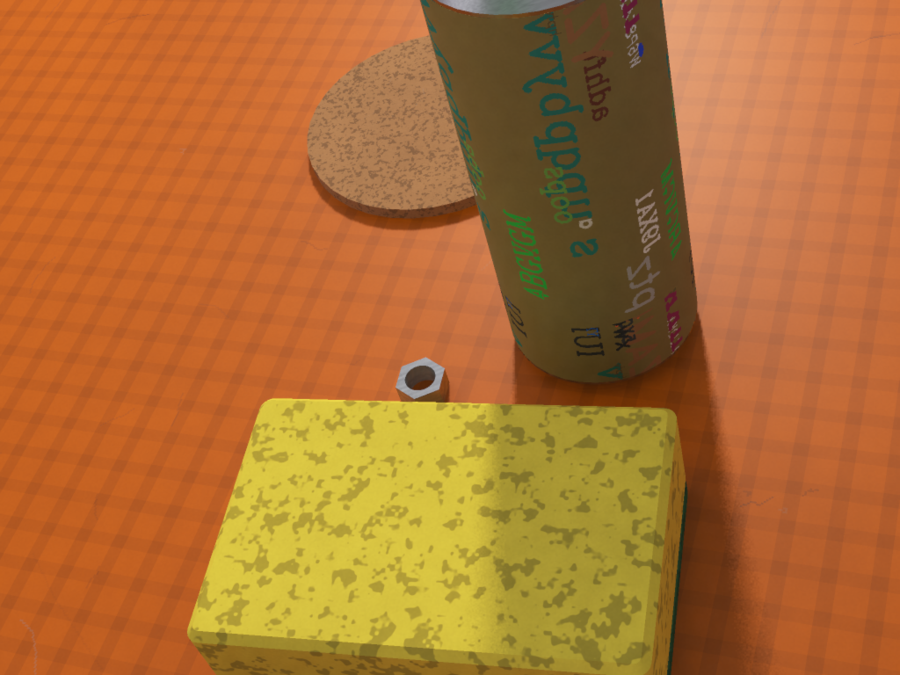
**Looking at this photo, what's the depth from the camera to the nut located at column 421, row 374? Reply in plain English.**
It's roughly 39.8 centimetres from the lens.

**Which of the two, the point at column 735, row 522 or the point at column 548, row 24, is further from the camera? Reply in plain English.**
The point at column 735, row 522 is further.

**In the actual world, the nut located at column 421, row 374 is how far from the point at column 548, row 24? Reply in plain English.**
About 13.6 centimetres, straight-line.

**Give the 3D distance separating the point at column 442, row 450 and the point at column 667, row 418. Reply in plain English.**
5.5 centimetres

